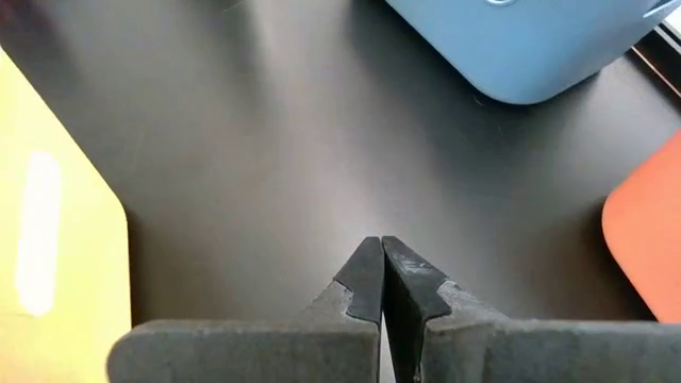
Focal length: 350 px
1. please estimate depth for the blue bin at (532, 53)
Roughly 21.5 centimeters.
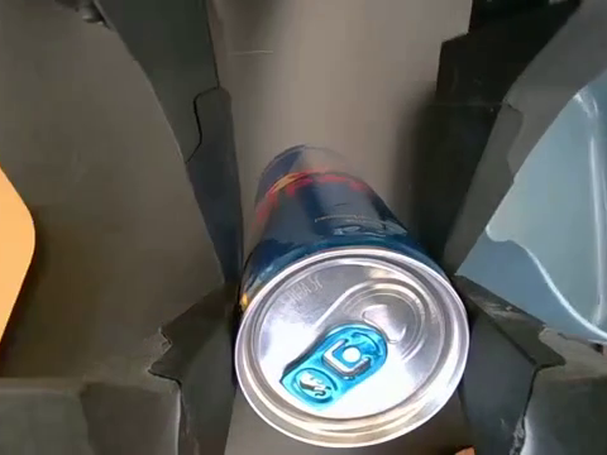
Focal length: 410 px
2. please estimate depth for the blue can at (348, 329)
Roughly 8.4 centimeters.
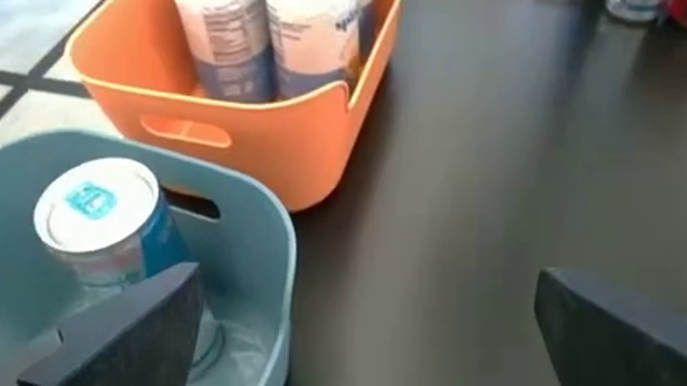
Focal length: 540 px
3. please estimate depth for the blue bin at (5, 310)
Roughly 31.3 centimeters.
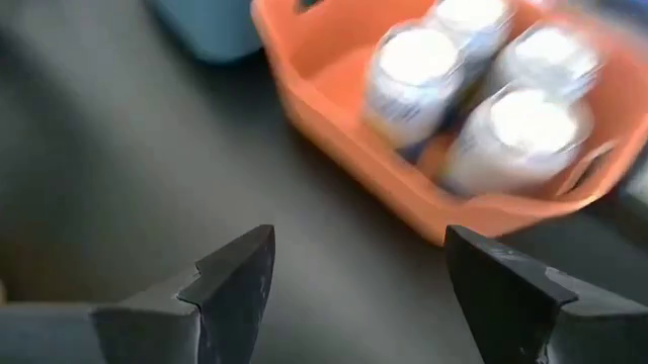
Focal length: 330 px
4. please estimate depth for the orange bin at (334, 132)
Roughly 27.4 centimeters.
